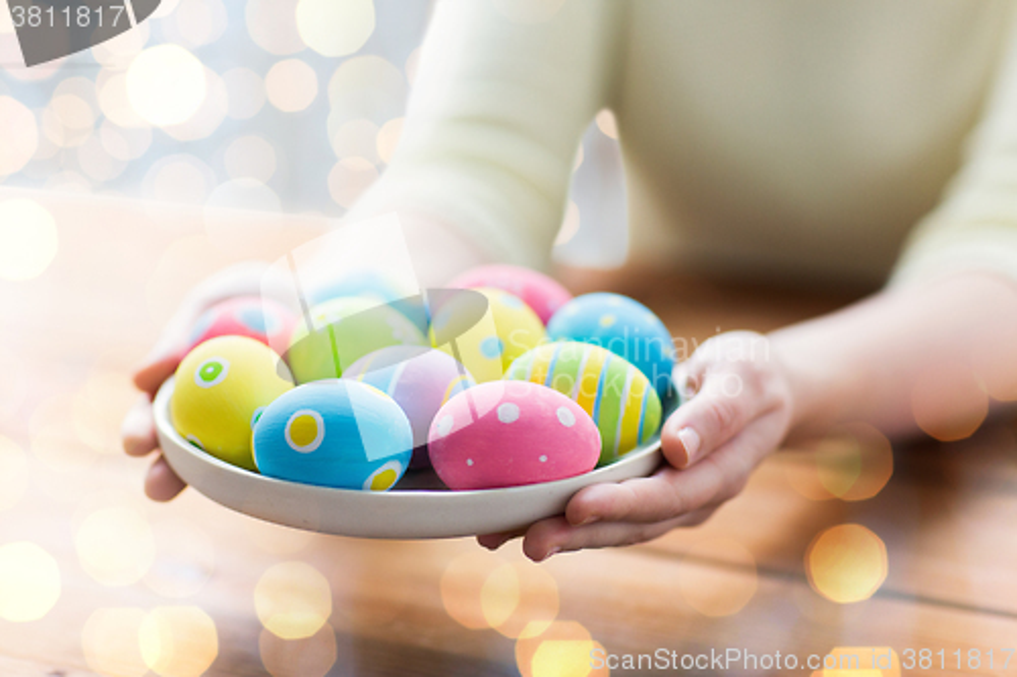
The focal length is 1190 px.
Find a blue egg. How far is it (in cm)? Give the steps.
Position in the image: (334, 438)
Endpoints: (255, 432), (411, 442)
Size in pixels = sqrt((411 - 255)^2 + (442 - 432)^2) = 156 px
Actual size ≈ 5.2 cm
Distance = focal length * actual size / size in pixels = 1190 * 5.2 / 156 = 39.7 cm
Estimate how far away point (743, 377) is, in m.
0.477
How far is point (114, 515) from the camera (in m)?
0.505
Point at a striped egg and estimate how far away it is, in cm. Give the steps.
Position in the image: (596, 391)
Endpoints: (535, 348), (655, 432)
Size in pixels = sqrt((655 - 535)^2 + (432 - 348)^2) = 146 px
Actual size ≈ 5.5 cm
Distance = focal length * actual size / size in pixels = 1190 * 5.5 / 146 = 44.8 cm
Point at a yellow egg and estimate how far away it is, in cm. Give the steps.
Position in the image: (226, 395)
Endpoints: (200, 448), (253, 340)
Size in pixels = sqrt((253 - 200)^2 + (448 - 340)^2) = 120 px
Actual size ≈ 4.4 cm
Distance = focal length * actual size / size in pixels = 1190 * 4.4 / 120 = 43.6 cm
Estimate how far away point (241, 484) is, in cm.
39.2
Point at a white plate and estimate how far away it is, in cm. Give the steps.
Position in the image: (379, 509)
Endpoints: (184, 480), (655, 468)
Size in pixels = sqrt((655 - 184)^2 + (480 - 468)^2) = 471 px
Actual size ≈ 15.3 cm
Distance = focal length * actual size / size in pixels = 1190 * 15.3 / 471 = 38.7 cm
